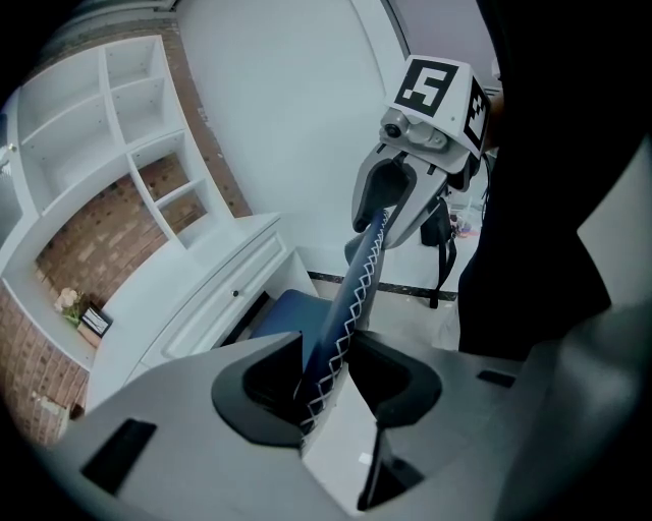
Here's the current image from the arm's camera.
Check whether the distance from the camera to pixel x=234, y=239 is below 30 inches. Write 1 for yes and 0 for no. 1
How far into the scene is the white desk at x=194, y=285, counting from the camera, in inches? 12.8
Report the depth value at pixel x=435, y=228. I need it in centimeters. 63.3
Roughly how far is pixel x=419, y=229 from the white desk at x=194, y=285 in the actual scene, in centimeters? 88.4
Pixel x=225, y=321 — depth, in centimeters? 39.5
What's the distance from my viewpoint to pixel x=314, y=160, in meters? 0.661
